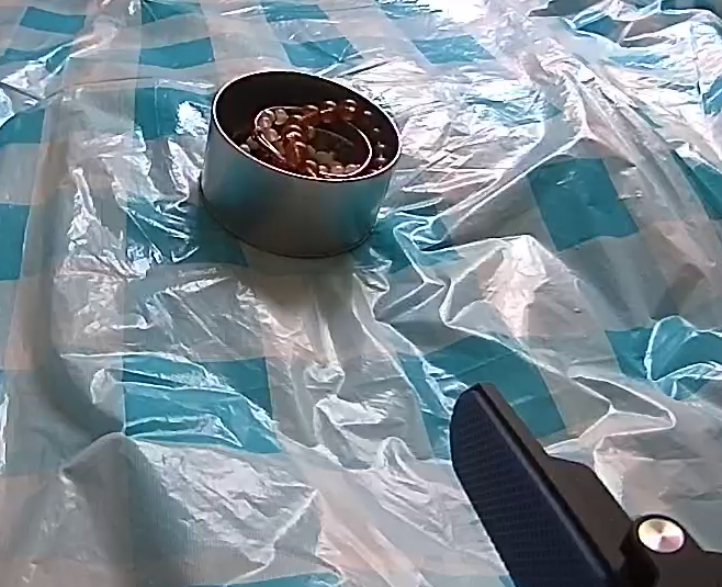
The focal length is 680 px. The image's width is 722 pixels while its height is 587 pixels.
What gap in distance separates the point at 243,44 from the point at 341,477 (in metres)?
0.37

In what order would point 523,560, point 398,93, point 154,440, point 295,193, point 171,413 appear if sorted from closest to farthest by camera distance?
point 523,560, point 154,440, point 171,413, point 295,193, point 398,93

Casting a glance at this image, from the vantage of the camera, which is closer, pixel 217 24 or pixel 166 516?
pixel 166 516

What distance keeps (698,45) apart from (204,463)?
606mm

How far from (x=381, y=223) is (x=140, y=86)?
0.18 meters

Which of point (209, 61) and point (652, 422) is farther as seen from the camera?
point (209, 61)

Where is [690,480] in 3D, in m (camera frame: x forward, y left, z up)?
(0.228, -0.128, -0.072)

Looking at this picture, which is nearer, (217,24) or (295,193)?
(295,193)

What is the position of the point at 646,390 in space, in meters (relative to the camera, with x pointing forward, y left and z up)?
(0.270, -0.124, -0.043)

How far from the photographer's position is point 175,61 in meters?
0.46

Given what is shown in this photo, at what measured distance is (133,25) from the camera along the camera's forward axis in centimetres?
51.8

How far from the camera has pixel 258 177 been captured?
304 millimetres

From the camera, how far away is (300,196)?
1.012 feet

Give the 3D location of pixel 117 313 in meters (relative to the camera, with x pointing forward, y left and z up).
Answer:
(0.262, 0.097, -0.009)

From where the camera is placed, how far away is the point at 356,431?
25.0cm

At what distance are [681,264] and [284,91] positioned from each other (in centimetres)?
24.2

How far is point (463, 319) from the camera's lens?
1.002 feet

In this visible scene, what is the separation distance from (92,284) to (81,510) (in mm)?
118

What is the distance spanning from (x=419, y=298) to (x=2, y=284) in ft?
0.62

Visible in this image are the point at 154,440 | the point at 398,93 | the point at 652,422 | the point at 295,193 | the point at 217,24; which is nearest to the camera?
the point at 154,440

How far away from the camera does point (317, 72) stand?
0.47 meters

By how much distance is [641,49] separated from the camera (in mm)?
608

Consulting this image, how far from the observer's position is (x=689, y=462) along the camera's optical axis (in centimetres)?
23.3
